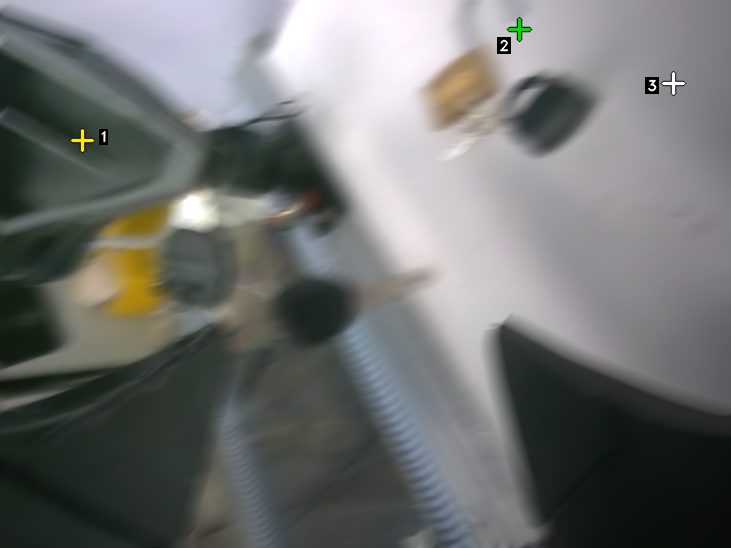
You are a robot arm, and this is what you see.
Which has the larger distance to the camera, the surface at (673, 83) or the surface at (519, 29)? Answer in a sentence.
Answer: The more distant is the surface at (519, 29).
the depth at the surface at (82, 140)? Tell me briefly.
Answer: Somewhere near 143 mm.
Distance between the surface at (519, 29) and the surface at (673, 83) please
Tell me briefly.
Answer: Around 147 mm, point to point.
